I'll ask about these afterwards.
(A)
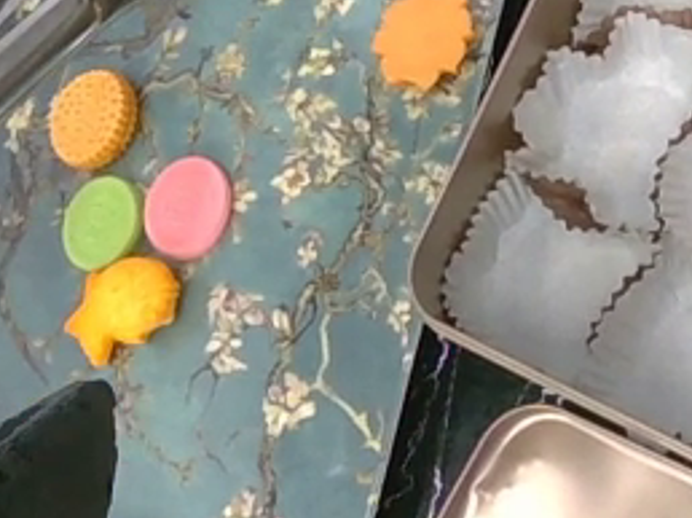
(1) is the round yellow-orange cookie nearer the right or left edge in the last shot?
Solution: left
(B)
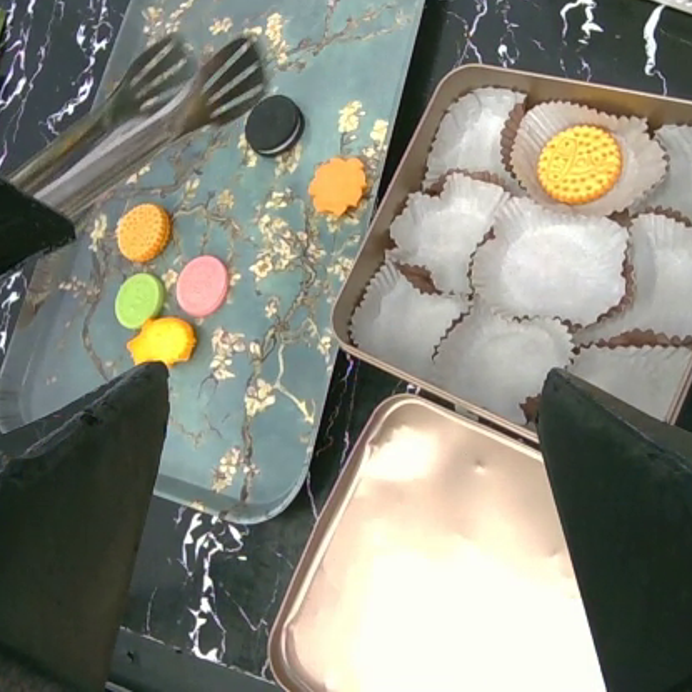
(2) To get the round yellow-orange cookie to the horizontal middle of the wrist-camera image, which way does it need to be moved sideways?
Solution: left
